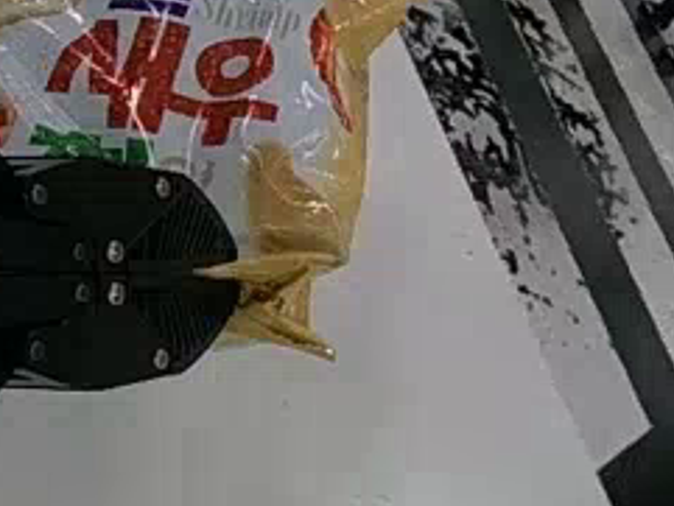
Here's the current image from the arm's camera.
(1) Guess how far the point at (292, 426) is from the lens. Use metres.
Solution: 0.331
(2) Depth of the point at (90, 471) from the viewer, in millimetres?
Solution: 275
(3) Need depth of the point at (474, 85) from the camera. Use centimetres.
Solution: 201.1
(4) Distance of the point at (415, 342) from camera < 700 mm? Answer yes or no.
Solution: Yes
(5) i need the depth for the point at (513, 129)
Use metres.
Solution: 2.033
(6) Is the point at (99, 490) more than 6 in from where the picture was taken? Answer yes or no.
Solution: Yes
